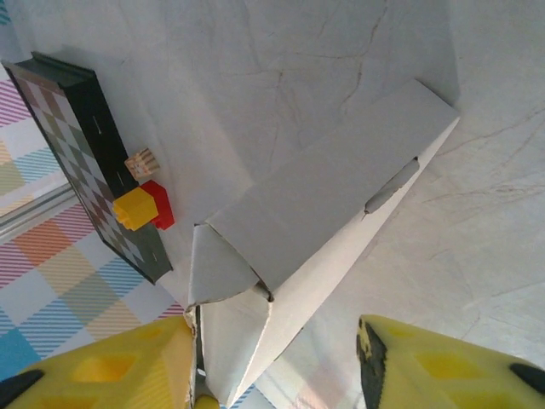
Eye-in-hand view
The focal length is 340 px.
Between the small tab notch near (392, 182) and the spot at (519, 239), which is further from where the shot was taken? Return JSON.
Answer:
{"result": "spot at (519, 239)"}
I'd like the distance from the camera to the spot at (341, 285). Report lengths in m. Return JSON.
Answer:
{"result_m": 0.293}
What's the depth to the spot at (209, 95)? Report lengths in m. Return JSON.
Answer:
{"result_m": 0.268}
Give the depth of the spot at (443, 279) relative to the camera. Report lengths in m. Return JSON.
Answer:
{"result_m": 0.215}
